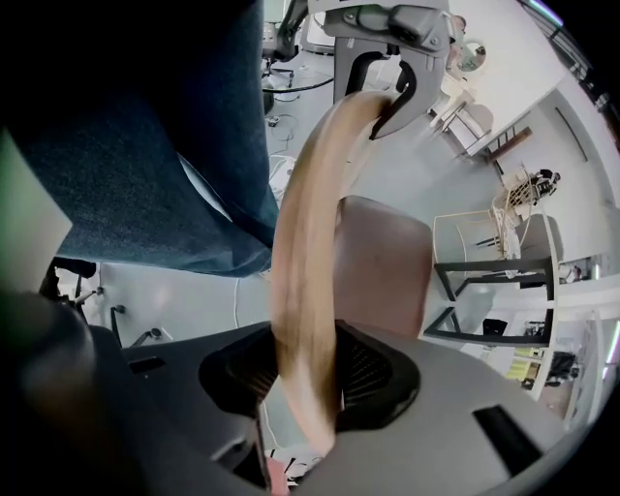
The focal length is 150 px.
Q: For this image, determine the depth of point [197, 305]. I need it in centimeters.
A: About 59.8 cm from the camera.
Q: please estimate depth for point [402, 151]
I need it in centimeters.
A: Approximately 101.7 cm.
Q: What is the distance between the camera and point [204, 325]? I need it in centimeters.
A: Somewhere near 58.1 cm.
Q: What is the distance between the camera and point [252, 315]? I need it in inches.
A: Looks like 24.7 in.
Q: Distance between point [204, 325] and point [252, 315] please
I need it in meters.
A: Just about 0.261 m.
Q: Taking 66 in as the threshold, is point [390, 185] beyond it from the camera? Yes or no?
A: no
